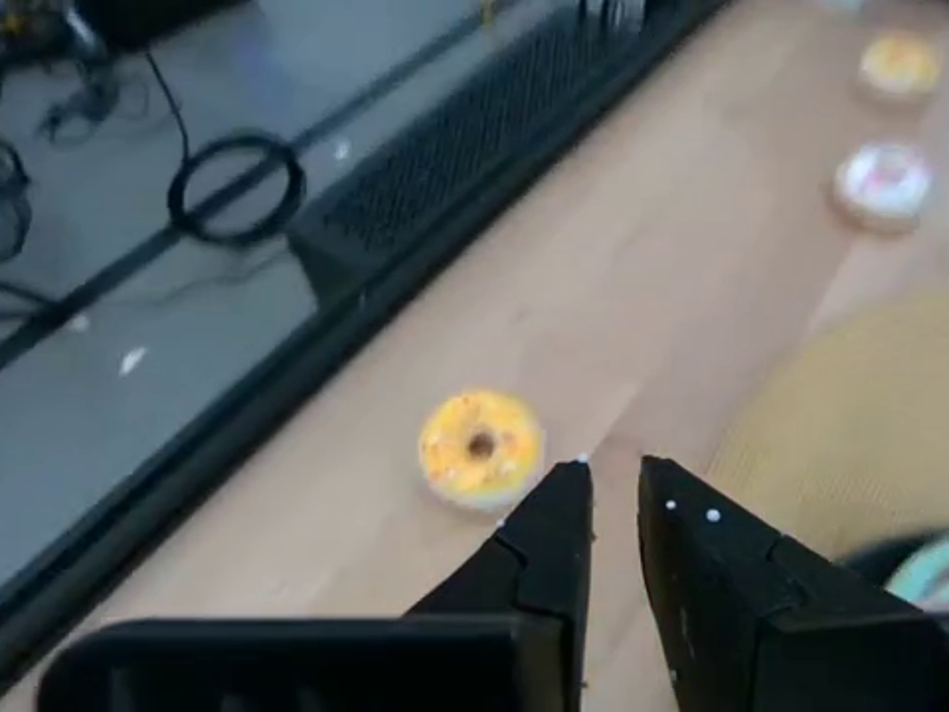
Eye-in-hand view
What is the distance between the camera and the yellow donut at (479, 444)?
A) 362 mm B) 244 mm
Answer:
B)
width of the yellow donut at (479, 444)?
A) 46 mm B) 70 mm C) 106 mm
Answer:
A)
